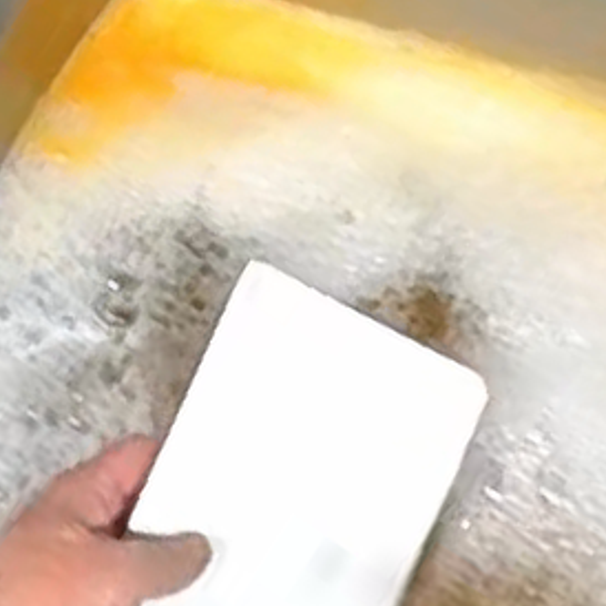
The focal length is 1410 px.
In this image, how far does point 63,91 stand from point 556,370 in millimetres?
294

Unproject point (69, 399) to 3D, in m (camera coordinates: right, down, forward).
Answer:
(-0.113, 0.047, 0.676)

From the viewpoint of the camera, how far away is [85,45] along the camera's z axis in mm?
762

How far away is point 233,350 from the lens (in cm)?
55.4

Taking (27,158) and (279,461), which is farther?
(27,158)

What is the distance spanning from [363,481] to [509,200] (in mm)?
196

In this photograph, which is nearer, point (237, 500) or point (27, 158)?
point (237, 500)

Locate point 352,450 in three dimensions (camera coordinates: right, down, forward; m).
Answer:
(0.020, 0.062, 0.598)

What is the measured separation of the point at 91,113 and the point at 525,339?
0.253 metres

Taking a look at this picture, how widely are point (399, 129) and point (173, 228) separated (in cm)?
13.0

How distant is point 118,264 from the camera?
0.712m

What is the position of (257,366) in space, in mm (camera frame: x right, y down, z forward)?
(-18, 25, 565)

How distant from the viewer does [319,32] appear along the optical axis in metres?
0.768

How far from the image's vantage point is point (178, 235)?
71.9cm

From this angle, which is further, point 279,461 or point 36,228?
point 36,228

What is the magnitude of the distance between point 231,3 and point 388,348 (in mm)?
265

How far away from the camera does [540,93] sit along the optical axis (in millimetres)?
764

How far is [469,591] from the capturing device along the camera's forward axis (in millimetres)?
645

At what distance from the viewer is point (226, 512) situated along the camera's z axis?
1.884 ft

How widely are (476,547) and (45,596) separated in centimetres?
23.4

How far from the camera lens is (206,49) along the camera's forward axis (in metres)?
0.761
